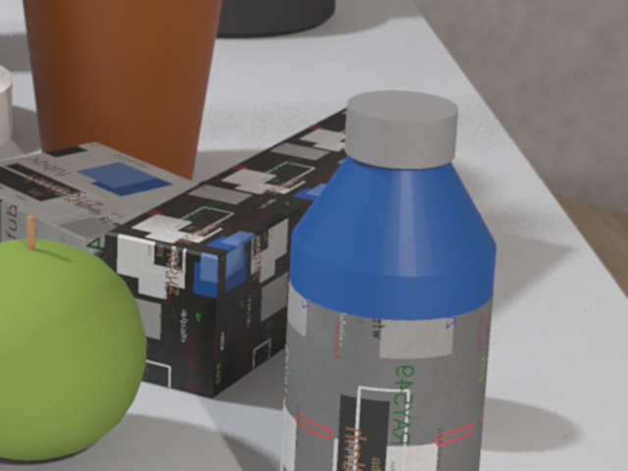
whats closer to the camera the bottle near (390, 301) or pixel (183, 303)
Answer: the bottle near (390, 301)
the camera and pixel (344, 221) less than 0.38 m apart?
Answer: nope
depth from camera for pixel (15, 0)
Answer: ~1.206 m
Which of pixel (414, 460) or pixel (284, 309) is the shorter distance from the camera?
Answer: pixel (414, 460)
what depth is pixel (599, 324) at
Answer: ~0.788 m
